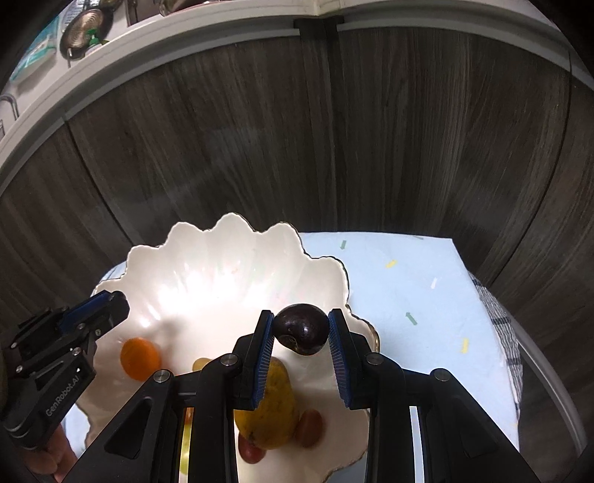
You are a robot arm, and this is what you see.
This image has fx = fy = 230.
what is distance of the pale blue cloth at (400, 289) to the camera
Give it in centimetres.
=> Close to 22.1 cm.
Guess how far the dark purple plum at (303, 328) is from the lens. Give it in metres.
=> Close to 0.107 m.
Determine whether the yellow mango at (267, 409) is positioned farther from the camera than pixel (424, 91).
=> no
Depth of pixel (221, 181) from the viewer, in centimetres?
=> 37.0 cm or so.
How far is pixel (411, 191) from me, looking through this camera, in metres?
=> About 0.313 m.
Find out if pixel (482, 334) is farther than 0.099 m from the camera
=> yes
